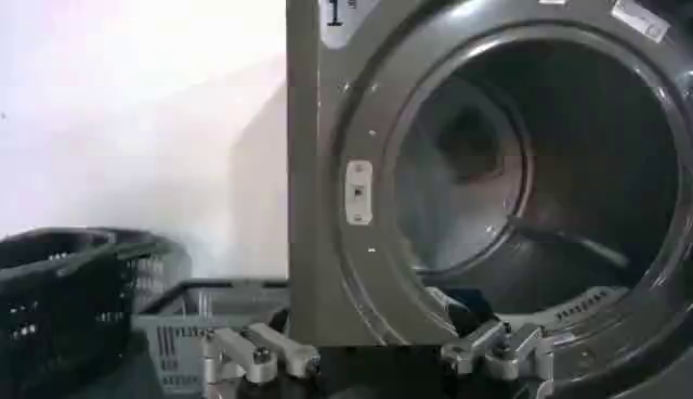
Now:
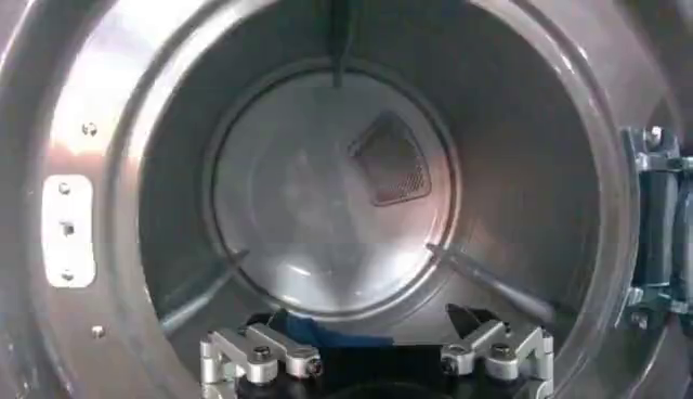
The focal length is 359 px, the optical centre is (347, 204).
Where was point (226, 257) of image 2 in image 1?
hidden
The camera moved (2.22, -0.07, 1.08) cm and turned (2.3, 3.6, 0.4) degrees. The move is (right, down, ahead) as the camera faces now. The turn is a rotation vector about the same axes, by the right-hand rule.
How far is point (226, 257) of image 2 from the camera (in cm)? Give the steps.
In image 1: hidden, so can't triangulate
Depth by eye ≈ 88.0 cm
